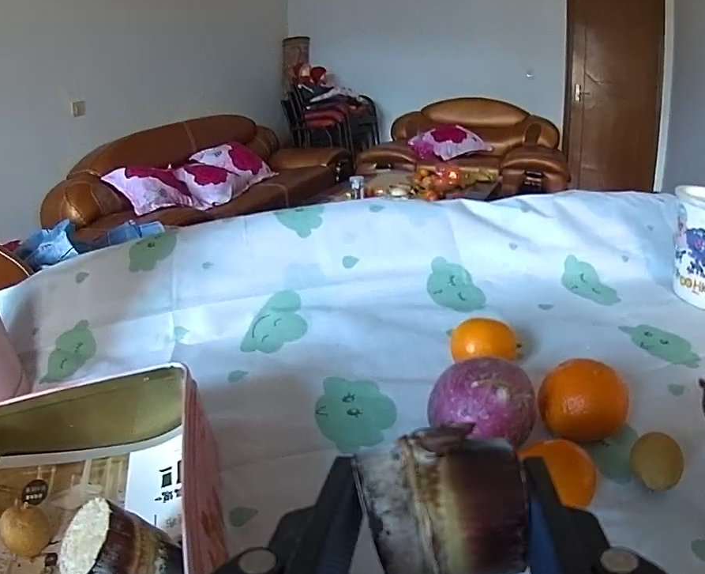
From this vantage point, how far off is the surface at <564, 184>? Roughly 303.1 centimetres.
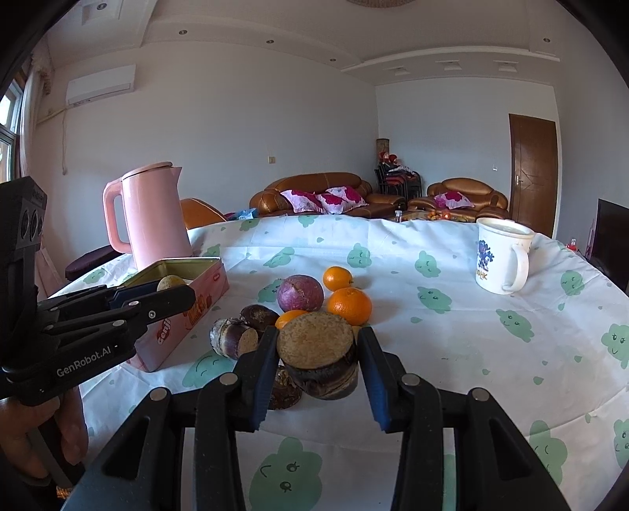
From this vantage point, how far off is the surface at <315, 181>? Roughly 308.3 centimetres.
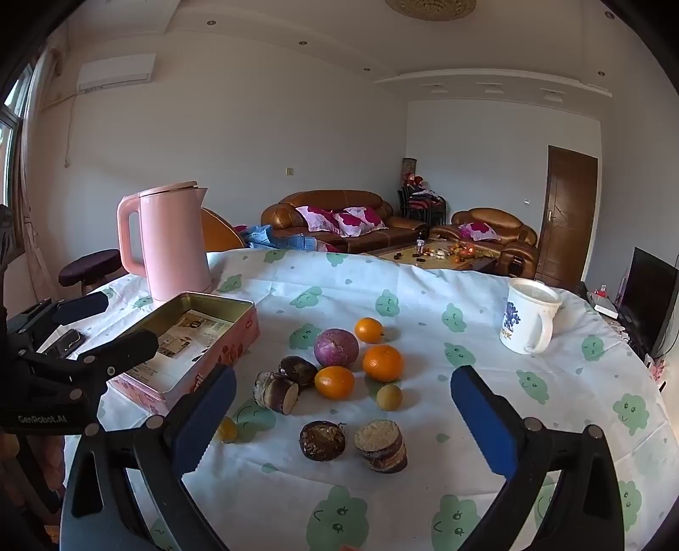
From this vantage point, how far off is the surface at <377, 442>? Roughly 17.2 centimetres.
